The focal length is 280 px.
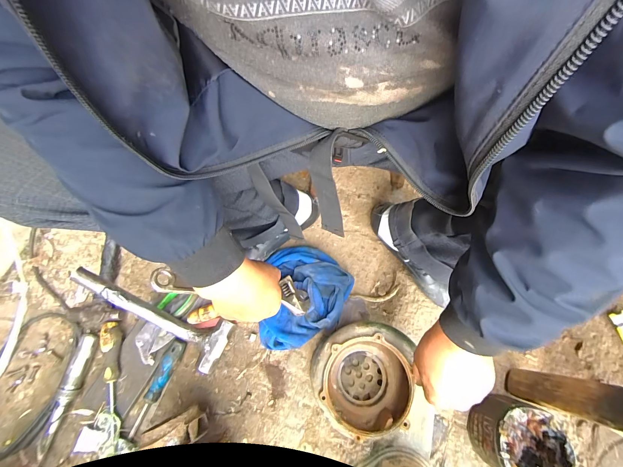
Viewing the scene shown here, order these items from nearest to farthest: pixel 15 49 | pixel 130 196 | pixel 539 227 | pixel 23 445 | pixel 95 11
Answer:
pixel 95 11 → pixel 15 49 → pixel 539 227 → pixel 130 196 → pixel 23 445

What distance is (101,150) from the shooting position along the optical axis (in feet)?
0.704

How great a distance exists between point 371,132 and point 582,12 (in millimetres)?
153

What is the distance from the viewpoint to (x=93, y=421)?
53.4 centimetres

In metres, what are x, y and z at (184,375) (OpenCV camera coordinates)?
(-0.256, 0.287, 0.572)

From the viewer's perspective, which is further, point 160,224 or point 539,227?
point 160,224

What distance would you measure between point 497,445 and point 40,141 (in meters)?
0.693

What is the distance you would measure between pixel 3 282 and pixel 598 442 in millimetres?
1246

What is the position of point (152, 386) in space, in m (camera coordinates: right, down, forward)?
(-0.303, 0.292, 0.541)

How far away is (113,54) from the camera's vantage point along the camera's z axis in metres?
0.142

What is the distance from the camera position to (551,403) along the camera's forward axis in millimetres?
453

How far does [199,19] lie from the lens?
0.169 m

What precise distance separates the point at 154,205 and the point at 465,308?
0.313 m

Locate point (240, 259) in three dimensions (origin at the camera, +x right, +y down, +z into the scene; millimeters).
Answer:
(-78, 29, 311)

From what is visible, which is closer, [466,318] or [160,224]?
[160,224]

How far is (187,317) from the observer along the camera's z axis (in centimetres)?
57.3

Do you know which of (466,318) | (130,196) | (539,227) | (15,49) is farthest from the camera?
(466,318)

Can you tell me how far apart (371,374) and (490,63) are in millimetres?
566

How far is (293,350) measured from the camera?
1.910ft

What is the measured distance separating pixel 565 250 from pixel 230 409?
584 millimetres

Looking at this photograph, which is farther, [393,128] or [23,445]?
[23,445]

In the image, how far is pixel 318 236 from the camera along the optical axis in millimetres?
654

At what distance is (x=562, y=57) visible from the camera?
0.335 feet
